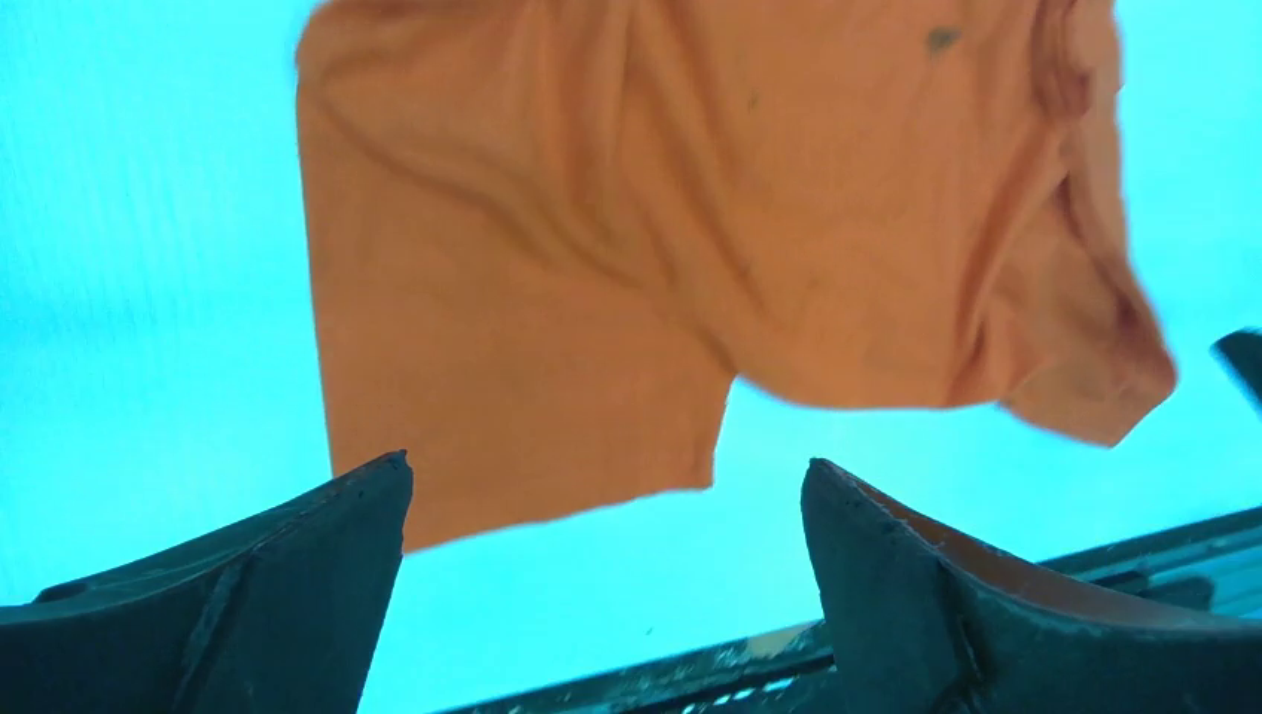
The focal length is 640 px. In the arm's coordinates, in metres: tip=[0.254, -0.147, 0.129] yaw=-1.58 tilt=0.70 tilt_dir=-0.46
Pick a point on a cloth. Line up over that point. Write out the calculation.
Cloth: pixel (655, 197)
Going straight down, the gripper lands at: (514, 358)
Gap right in the picture ≈ 0.059 m
Gap up in the picture ≈ 0.065 m
Picture right, in the arm's axes = (cos(yaw), sin(yaw)) = (cos(-1.58), sin(-1.58)) = (-0.009, -1.000)
Picture up, in the arm's axes = (-sin(yaw), cos(yaw)) = (1.000, -0.009)
Move = gap right × picture right + gap up × picture up = 0.059 × (-0.009, -1.000) + 0.065 × (1.000, -0.009) = (0.064, -0.060) m
New position = tip + move = (0.254, -0.147) + (0.064, -0.060) = (0.318, -0.207) m
Distance to move = √(0.064² + (-0.060)²) = 0.088 m
Already lined up (within 0.02 m)? 0.088 ≥ 0.02, so no
